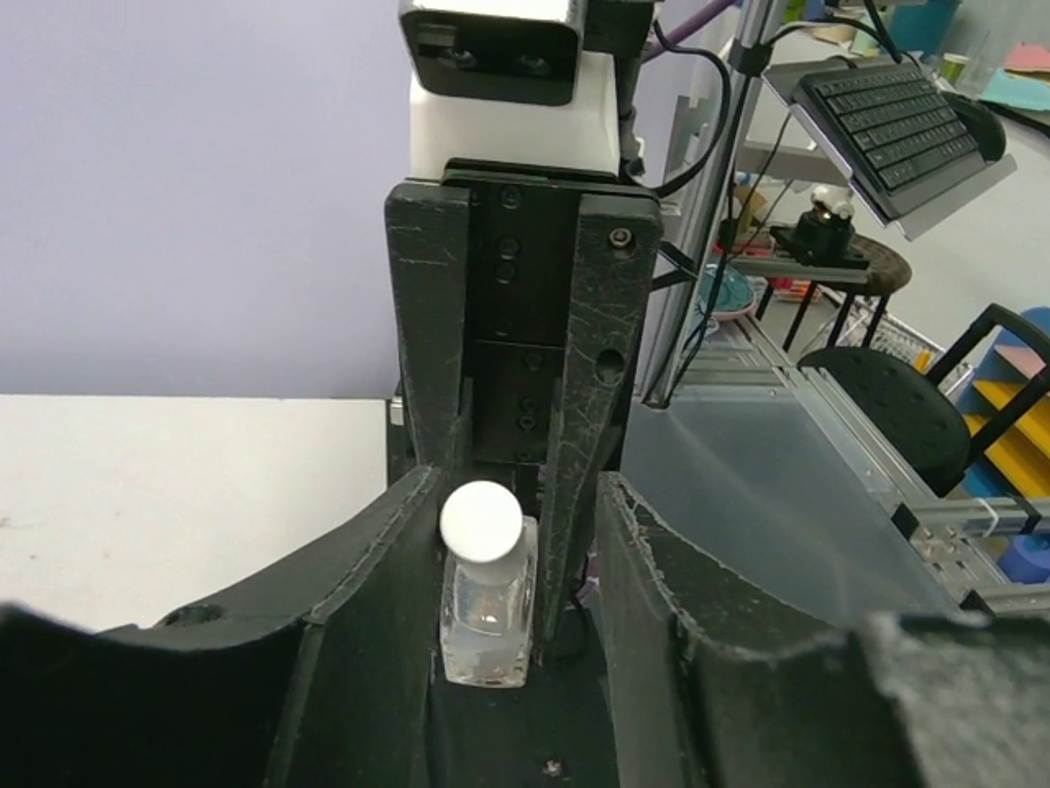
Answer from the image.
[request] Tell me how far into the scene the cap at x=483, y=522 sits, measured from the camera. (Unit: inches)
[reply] About 5.3 in
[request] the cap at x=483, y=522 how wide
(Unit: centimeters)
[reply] About 1.5 cm
